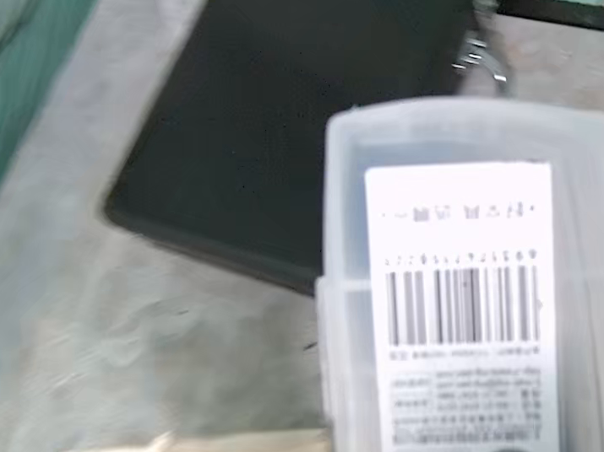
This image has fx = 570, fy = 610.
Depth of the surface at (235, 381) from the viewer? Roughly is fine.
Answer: 0.44 metres
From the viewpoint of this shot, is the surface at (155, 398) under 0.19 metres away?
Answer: no
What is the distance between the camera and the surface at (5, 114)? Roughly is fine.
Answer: 0.66 metres
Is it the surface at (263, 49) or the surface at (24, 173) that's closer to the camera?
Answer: the surface at (263, 49)
